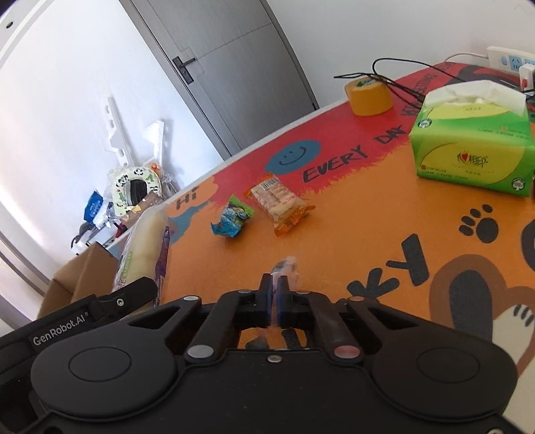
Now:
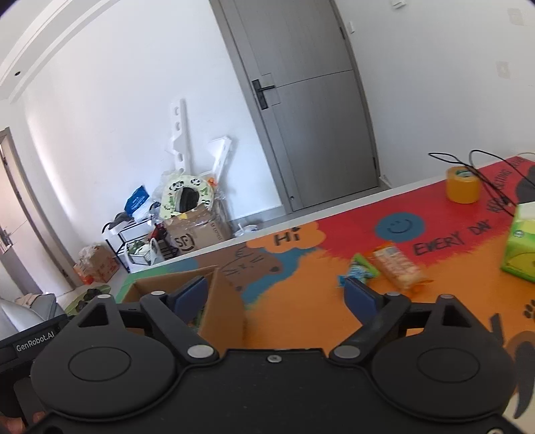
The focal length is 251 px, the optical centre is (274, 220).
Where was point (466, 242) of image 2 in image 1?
[370, 154]
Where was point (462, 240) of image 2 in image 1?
[365, 153]
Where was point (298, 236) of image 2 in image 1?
[195, 195]
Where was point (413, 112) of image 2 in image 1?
[335, 47]
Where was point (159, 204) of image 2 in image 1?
[112, 203]
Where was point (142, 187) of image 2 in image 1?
[95, 192]
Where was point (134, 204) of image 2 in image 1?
[91, 211]
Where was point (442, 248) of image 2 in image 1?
[337, 168]
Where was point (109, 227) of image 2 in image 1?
[76, 241]
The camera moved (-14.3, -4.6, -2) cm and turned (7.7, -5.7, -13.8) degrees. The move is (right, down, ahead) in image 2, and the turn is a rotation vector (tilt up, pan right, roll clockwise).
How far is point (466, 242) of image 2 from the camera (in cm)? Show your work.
Match in image 1: (370, 154)
Lens distortion: too large to triangulate
Estimated depth ~ 31.7 cm
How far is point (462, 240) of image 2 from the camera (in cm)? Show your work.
Match in image 1: (365, 153)
Lens distortion: too large to triangulate
Estimated depth ~ 32.4 cm
